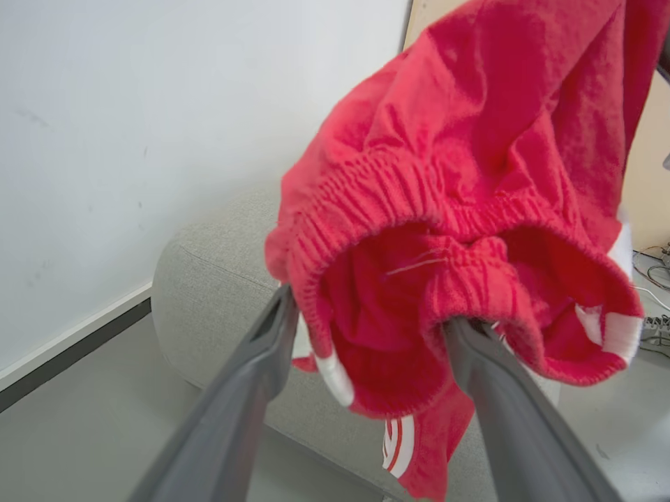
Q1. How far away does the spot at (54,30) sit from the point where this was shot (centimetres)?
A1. The camera is 46.6 cm from the spot at (54,30).

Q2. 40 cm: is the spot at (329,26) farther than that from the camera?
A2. Yes

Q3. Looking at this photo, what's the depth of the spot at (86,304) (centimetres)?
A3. It's 64.4 cm away.

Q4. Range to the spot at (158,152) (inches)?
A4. I'd say 26.6 in.

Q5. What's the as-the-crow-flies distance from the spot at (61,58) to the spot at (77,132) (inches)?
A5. 4.0 in or so.

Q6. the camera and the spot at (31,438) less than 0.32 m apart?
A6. No

